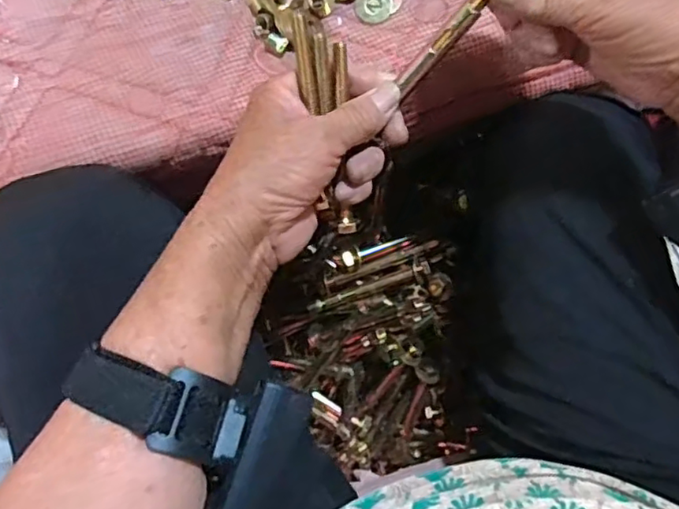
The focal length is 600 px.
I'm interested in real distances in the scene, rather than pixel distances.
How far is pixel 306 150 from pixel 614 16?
16.1cm

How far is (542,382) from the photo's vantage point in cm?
39.1

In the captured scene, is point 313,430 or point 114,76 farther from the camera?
point 313,430

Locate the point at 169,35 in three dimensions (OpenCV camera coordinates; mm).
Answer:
(-111, -143, 382)

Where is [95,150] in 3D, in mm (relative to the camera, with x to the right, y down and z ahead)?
(-148, -63, 358)

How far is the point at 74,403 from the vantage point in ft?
0.862

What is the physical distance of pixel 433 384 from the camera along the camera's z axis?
0.565 meters

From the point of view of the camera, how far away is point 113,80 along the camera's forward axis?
0.370 meters

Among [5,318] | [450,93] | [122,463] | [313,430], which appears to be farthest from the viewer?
[313,430]

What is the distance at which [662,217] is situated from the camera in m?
0.344

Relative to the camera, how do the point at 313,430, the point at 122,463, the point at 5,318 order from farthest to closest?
the point at 313,430 > the point at 5,318 > the point at 122,463

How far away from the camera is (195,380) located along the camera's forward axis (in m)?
0.270

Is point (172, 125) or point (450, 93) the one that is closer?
point (172, 125)

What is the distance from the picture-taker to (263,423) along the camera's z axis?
30.0 centimetres

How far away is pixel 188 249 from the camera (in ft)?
0.928

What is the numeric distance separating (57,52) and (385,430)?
43.6 centimetres

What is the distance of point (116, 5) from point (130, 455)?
0.954ft

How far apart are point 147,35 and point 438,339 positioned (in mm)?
355

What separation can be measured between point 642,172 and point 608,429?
172 mm

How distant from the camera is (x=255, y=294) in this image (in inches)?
12.04

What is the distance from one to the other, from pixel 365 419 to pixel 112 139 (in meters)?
0.370

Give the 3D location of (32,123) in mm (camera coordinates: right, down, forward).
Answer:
(-187, -80, 361)

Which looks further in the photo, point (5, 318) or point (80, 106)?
point (80, 106)
